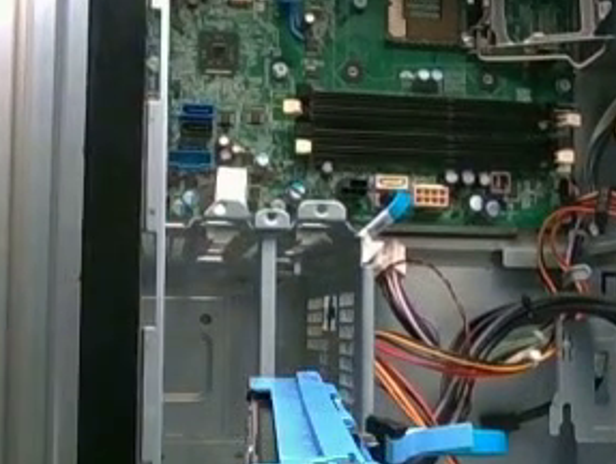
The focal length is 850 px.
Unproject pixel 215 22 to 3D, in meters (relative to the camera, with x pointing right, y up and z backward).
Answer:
(-0.048, 0.109, -0.446)

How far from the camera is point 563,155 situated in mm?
450

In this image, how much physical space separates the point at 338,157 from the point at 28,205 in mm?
163

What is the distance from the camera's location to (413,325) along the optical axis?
1.407 ft

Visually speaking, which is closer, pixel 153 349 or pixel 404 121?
pixel 153 349

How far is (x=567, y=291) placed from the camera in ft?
1.355

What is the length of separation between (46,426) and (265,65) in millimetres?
220

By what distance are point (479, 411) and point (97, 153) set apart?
27.7 cm

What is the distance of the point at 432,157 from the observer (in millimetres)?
453

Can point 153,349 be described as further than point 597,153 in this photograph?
No

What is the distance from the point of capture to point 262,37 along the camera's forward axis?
45.0cm

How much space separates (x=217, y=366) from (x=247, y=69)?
15.6 centimetres

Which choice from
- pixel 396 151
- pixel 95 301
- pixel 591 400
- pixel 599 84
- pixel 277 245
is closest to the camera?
pixel 95 301

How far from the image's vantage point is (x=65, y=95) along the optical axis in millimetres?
449

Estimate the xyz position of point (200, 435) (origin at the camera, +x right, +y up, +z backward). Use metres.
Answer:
(-0.056, -0.106, -0.438)

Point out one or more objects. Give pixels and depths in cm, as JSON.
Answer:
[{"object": "cage", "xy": [228, 351], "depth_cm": 44.5}]

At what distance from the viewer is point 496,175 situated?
458mm

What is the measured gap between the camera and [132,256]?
273 mm
